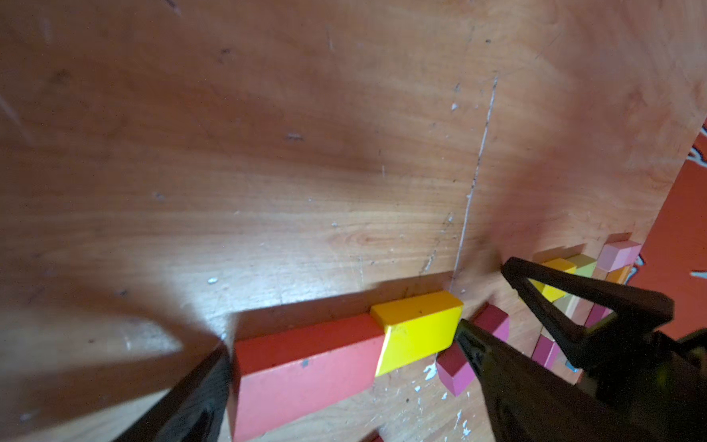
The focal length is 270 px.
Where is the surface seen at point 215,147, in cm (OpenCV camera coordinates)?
(-3.7, -1.9, 7.2)

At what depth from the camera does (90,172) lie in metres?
0.061

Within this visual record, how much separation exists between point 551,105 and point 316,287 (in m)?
0.167

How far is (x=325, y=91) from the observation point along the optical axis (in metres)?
0.083

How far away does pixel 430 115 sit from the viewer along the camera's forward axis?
109mm

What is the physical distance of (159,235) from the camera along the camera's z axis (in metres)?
0.073

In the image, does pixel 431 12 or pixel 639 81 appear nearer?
pixel 431 12

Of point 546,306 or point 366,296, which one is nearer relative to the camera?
point 366,296

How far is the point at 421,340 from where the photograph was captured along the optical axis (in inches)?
5.50

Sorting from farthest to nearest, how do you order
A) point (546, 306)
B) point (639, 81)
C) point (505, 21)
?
point (639, 81) > point (546, 306) > point (505, 21)

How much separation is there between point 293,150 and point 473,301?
0.531 ft

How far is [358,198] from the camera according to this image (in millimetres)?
104

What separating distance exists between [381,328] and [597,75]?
0.211m

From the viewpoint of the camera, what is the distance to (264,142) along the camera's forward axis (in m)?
0.079

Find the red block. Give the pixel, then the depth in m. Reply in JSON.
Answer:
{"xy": [303, 368], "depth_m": 0.099}

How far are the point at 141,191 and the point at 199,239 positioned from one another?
0.060 feet

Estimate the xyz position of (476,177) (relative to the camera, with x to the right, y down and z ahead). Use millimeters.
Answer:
(65, -22, 140)

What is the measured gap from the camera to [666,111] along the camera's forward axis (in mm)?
291
